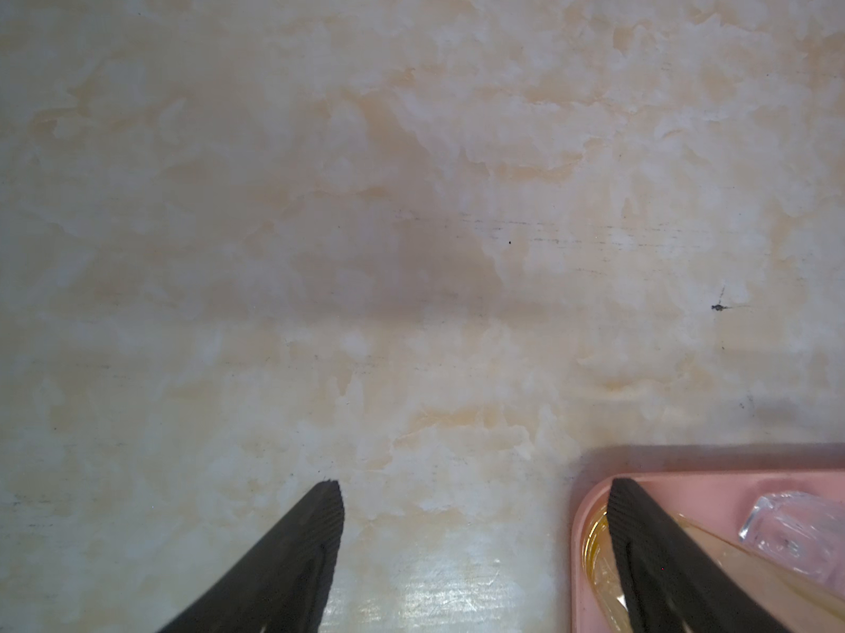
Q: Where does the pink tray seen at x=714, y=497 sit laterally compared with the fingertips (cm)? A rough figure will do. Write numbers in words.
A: Fifteen centimetres to the right.
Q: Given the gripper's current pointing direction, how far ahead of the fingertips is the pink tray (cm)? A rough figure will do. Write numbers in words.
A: Eight centimetres.
